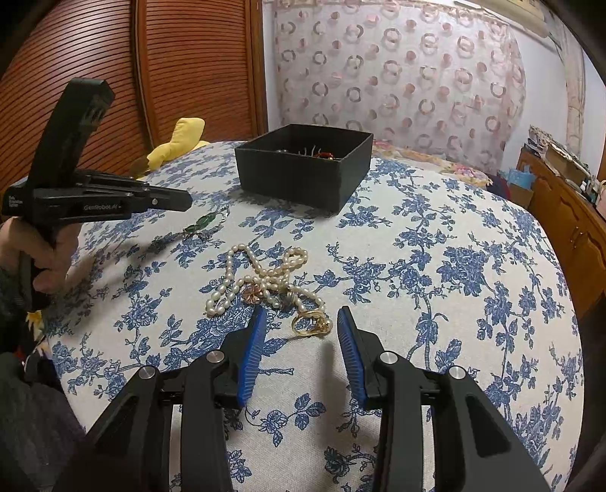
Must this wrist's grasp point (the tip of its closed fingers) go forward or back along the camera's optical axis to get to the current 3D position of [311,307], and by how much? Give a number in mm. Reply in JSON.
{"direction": "forward", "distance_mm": 26}

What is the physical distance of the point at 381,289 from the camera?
16.2 cm

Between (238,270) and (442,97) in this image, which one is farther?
(442,97)

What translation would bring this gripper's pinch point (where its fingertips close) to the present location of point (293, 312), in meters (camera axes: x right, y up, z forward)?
(-0.006, -0.001, 0.023)

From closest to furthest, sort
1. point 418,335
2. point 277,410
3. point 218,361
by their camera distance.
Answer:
point 218,361, point 277,410, point 418,335

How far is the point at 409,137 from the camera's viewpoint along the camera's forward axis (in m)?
1.713

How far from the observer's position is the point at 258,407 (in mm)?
107

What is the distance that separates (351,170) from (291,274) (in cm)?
12.8

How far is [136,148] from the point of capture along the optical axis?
0.692 m

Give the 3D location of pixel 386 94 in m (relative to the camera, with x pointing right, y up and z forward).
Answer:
(0.719, 1.369, 1.550)

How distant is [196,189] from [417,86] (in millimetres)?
2023

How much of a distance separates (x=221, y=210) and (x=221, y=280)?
10.4cm

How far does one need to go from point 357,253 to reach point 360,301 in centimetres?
4.7

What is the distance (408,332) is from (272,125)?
244.3 centimetres

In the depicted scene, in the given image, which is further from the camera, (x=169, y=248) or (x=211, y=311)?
(x=169, y=248)

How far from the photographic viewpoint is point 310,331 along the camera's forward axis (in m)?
0.140

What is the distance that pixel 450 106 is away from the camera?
134.4 centimetres

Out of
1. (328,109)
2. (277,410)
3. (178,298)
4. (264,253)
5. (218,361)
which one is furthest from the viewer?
(328,109)

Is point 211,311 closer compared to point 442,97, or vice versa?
point 211,311

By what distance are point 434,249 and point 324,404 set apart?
0.161 metres

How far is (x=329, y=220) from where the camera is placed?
224mm

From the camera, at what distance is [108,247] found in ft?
0.701

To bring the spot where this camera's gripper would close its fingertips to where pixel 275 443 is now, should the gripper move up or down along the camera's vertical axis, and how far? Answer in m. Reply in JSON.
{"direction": "down", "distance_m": 0.061}

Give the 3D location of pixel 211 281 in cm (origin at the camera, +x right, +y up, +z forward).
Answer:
(-7.0, -2.1, 17.3)

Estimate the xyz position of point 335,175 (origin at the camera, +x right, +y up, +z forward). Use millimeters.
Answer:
(30, 73, 202)

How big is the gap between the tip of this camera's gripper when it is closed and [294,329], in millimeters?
12

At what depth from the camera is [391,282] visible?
16.6 centimetres
